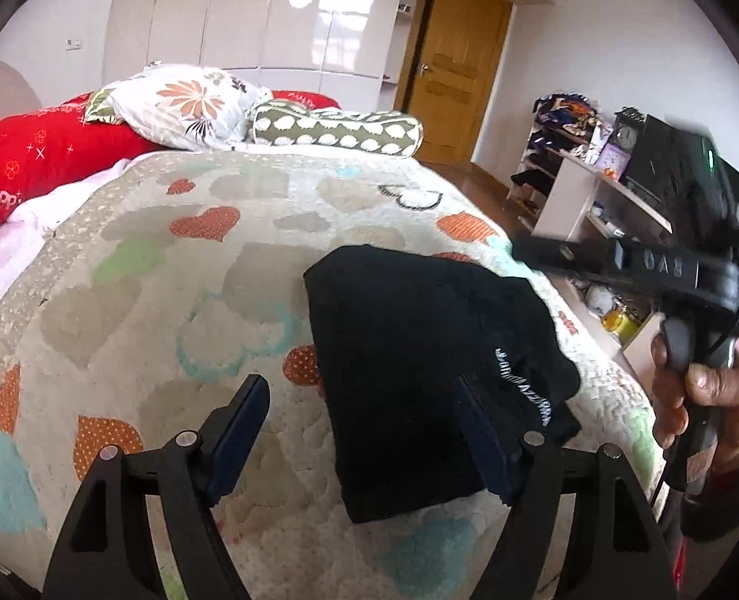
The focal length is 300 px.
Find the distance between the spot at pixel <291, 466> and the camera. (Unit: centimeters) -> 14.7 centimeters
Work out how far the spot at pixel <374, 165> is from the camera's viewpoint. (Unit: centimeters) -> 58.2 centimeters
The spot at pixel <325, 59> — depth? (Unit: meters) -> 1.507 meters
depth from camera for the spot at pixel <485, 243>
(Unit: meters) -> 0.381 meters
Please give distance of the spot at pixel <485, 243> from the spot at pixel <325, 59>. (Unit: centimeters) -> 195.3 centimeters
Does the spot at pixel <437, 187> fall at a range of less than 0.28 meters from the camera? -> no
